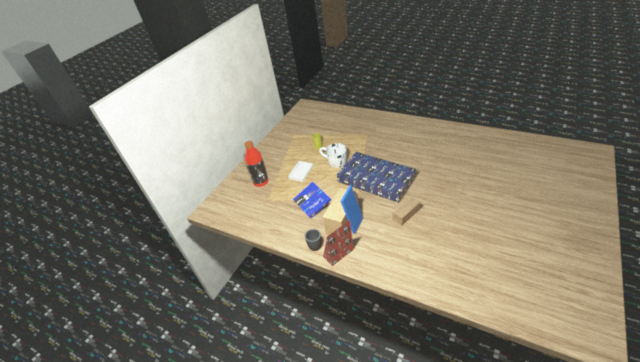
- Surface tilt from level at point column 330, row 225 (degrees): 90
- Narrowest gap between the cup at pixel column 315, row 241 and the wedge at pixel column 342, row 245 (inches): 1
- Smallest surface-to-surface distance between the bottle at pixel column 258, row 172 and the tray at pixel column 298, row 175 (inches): 3
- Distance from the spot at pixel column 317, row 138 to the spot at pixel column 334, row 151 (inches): 4
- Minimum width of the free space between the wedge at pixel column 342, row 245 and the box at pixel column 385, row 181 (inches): 9
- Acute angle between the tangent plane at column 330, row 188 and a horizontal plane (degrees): 0
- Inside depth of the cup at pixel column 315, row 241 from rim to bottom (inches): 2
